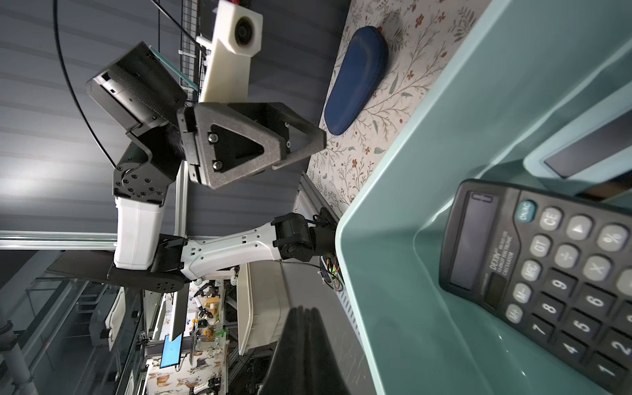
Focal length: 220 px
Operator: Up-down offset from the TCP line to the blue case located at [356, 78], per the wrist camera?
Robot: up by 0.083 meters
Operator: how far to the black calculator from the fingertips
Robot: approx. 0.202 meters
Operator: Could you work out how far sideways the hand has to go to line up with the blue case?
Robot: right by 0.094 meters
